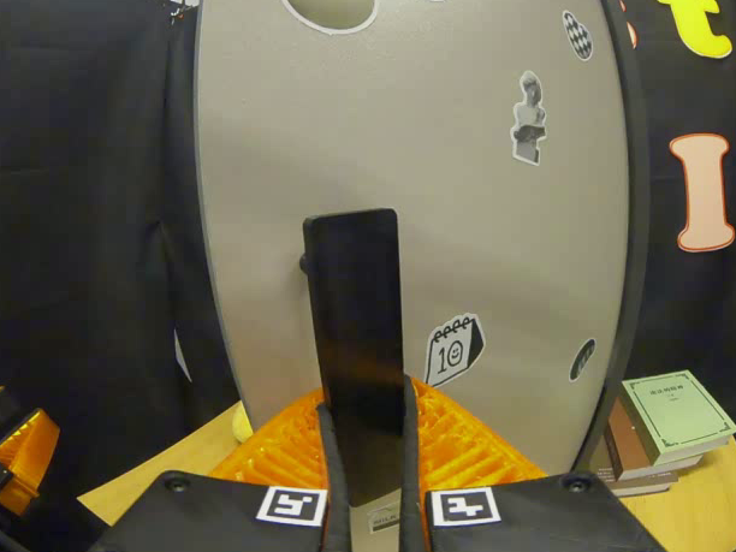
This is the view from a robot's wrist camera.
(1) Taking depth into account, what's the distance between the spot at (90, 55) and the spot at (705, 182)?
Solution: 1667mm
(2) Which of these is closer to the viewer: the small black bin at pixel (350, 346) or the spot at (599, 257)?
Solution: not found
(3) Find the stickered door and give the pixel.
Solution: (425, 178)
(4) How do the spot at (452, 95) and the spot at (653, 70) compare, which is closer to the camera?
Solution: the spot at (452, 95)
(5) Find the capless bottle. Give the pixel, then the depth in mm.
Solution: not in view
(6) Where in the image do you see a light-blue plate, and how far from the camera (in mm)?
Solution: light-blue plate not visible
